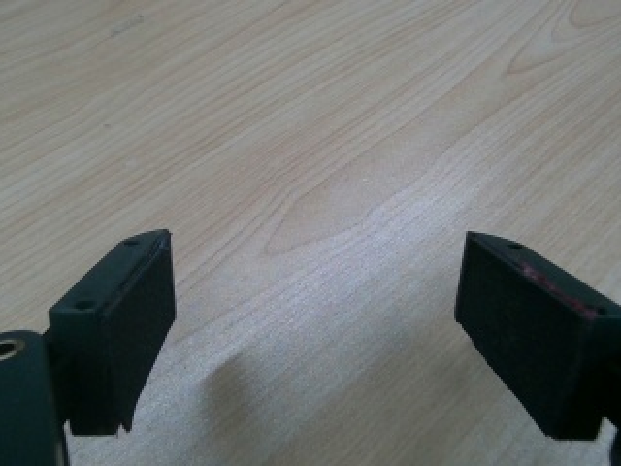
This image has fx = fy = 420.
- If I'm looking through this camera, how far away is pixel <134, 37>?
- 22.7 centimeters
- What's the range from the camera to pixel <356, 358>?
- 11.6 centimeters
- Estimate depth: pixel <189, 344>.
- 12.1 centimeters
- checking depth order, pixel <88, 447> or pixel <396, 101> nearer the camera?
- Pixel <88, 447>
